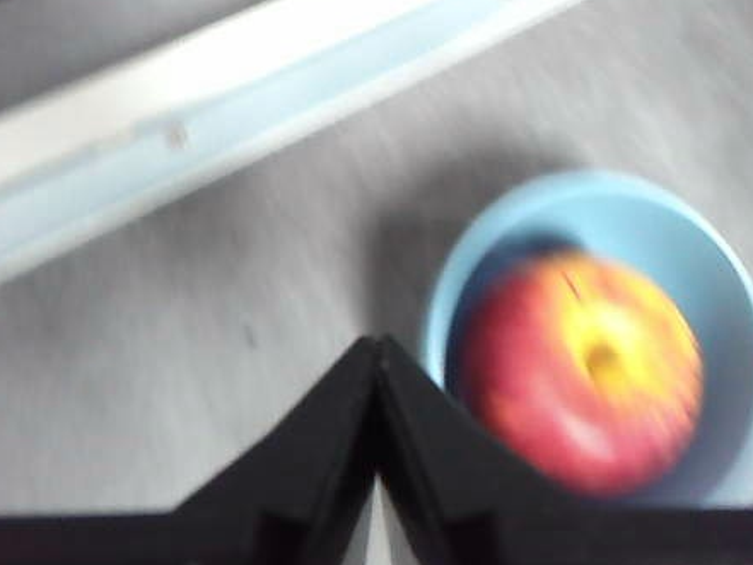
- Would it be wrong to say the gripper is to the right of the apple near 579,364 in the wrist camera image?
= yes
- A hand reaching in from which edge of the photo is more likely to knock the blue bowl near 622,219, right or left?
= right
